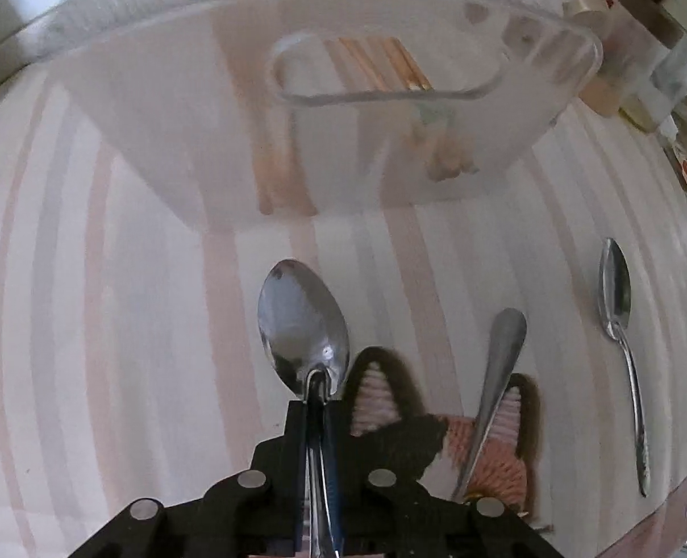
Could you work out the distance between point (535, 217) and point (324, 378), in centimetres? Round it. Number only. 14
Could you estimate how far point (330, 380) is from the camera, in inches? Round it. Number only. 5
